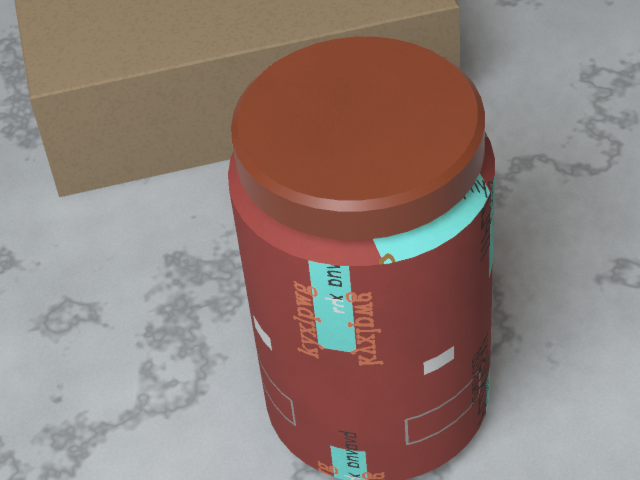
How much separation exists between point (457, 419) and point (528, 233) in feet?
0.36

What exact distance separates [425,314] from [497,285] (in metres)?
0.12

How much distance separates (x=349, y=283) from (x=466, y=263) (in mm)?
36

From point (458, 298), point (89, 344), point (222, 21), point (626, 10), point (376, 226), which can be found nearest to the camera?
point (376, 226)

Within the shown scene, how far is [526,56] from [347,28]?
0.325ft

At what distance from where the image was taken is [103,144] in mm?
548

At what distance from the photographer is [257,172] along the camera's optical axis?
378 mm

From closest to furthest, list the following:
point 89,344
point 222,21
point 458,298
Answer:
1. point 458,298
2. point 89,344
3. point 222,21

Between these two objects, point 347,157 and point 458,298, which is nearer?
point 347,157

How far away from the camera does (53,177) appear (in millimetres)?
554

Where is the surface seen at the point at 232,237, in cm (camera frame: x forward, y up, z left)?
(54.2, 0.1, 3.3)

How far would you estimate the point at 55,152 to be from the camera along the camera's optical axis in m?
0.55

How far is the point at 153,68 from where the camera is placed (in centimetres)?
52.9

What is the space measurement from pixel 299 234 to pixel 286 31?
17.4cm

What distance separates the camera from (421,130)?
1.256 ft

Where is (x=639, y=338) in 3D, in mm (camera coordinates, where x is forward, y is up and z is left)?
(495, -34, -111)

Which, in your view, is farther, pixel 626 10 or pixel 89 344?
pixel 626 10

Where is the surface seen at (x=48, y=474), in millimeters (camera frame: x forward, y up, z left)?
(475, -78, 91)

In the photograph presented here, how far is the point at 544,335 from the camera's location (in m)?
0.50

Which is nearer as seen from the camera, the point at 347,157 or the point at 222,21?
the point at 347,157

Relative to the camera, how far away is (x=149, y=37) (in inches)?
21.32

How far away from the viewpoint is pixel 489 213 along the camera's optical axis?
39.9 centimetres

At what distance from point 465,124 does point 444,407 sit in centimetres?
9.8
